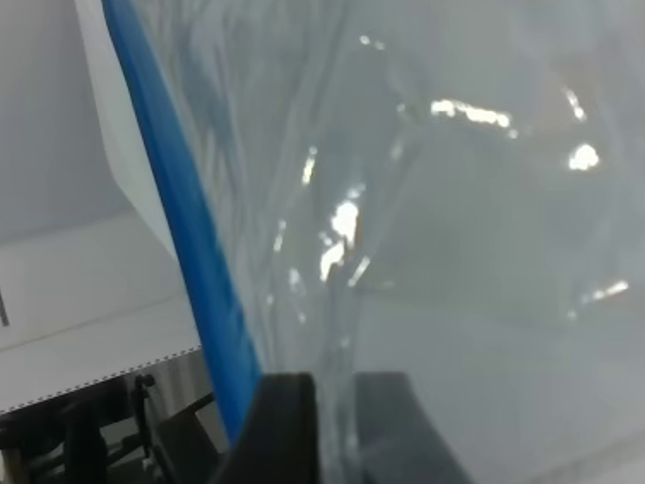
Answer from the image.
Prompt: Along the viewing direction, how far away is the bag at pixel (520, 112)? (Unit: centimeters) No need to be exact. Digits only.
Response: 30

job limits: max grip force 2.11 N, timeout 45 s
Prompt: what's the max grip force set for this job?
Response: The max grip force is set to 2.11 N.

Prompt: Compared with the point at (134, 305), is the point at (426, 50) farther from the camera? (yes/no)
Response: no

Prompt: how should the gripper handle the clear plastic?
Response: Pinch it gently and move slowly, since thin film can slip, stretch or tear.

Prompt: Camera-to-point at (449, 5) range? (Unit: centimeters) No need to be exact. Digits only.
Response: 32

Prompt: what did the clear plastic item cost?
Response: Can't tell, its price isn't something this photo shows.

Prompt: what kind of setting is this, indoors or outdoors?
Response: Looks like indoors

Prompt: So how far is the point at (510, 113) from the point at (426, 50)? (Unit: centimeters) No need to be exact. Digits only.
Response: 4

